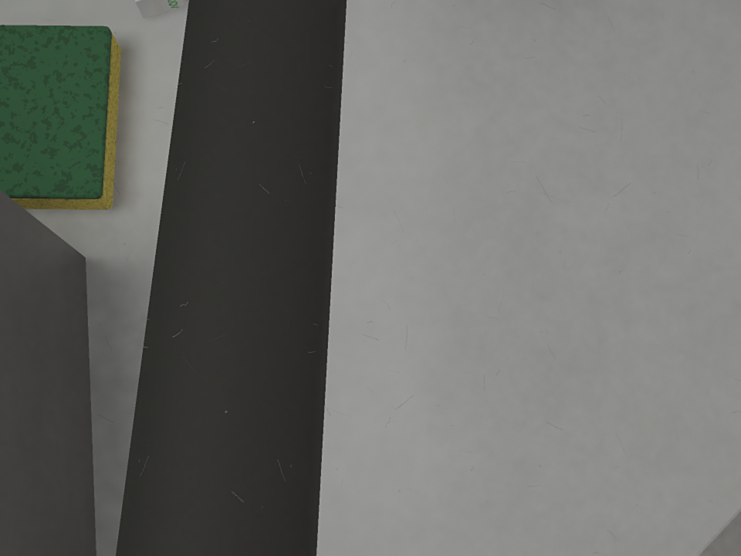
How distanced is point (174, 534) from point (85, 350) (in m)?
0.434

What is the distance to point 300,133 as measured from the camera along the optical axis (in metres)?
0.262

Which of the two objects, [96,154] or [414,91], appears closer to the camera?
[96,154]

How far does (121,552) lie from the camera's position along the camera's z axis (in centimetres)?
22.6

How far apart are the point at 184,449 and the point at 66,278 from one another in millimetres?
403

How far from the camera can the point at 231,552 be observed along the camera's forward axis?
8.52 inches

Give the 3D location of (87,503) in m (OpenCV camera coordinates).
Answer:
(-0.161, 0.129, 0.609)

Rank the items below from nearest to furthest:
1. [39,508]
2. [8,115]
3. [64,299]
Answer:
[39,508] < [64,299] < [8,115]

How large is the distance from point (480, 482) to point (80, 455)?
0.757 ft

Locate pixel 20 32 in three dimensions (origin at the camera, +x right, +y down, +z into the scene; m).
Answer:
(-0.211, -0.148, 0.644)

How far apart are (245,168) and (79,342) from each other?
39.7 centimetres

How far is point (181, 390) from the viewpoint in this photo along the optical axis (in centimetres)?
23.2

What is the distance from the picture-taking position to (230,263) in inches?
9.56

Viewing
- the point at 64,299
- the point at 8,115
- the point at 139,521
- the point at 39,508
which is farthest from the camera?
the point at 8,115

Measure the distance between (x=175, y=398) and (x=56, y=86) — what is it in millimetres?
454

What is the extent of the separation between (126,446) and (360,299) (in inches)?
6.47

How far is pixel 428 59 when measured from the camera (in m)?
0.677

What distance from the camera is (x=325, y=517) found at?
62.4 centimetres

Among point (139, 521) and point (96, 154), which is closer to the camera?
point (139, 521)

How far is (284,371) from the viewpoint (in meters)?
0.237

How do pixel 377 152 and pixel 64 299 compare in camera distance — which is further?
pixel 377 152

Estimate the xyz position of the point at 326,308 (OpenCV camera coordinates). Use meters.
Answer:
(-0.011, 0.007, 0.258)

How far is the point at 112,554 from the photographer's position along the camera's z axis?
24.40 inches
